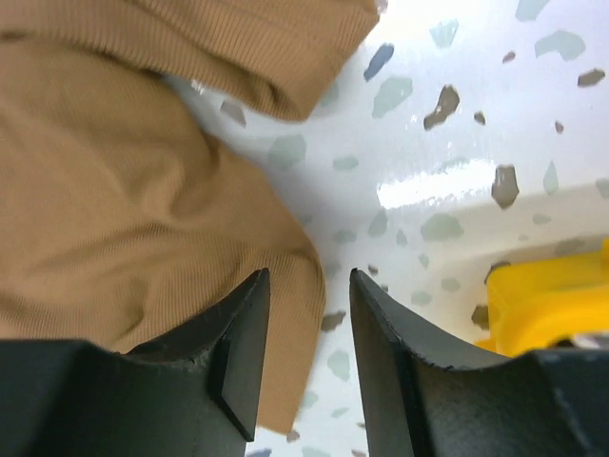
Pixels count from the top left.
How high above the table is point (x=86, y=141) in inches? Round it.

1 inch

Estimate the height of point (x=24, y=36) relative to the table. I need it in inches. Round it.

1 inch

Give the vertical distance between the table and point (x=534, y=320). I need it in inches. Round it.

2 inches

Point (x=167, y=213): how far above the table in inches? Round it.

1 inch

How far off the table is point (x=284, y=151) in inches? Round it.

0 inches

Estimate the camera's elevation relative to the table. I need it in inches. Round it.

7 inches

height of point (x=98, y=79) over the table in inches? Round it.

1 inch

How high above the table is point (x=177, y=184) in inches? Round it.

1 inch

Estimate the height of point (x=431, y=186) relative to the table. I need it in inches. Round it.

0 inches

